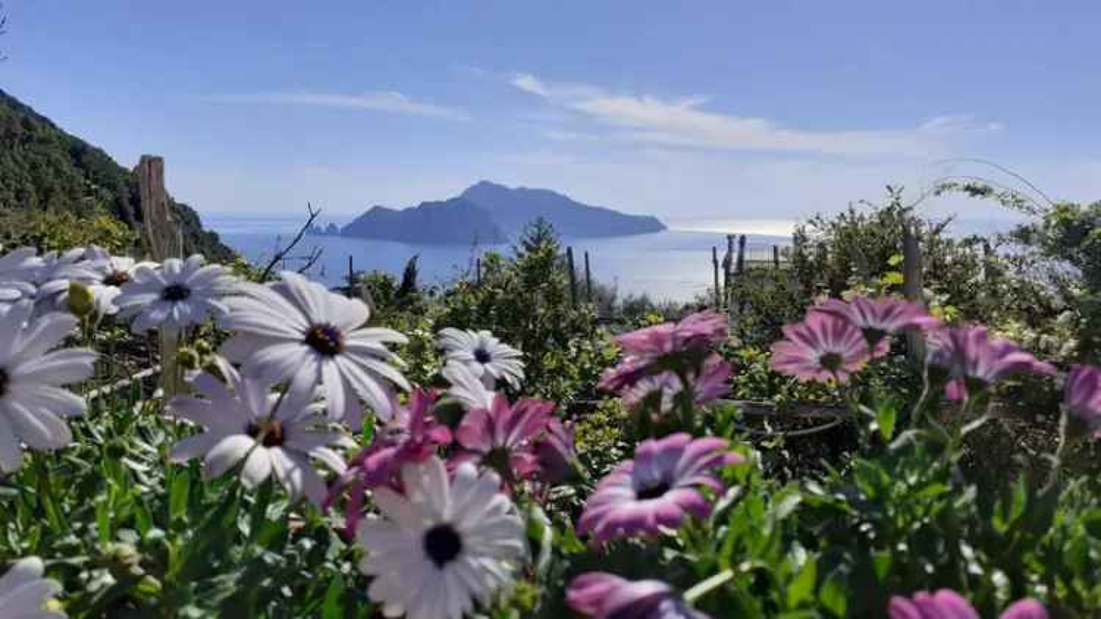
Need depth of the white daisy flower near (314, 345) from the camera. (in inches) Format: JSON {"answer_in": 21}
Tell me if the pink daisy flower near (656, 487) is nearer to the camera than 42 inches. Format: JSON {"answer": true}
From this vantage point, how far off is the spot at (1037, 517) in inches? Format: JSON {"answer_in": 20}
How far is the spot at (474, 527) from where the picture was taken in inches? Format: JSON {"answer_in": 19}
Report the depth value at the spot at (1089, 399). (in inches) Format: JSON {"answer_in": 21}
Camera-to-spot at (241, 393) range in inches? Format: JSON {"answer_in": 22}
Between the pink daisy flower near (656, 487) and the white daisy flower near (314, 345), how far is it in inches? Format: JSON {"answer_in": 6}
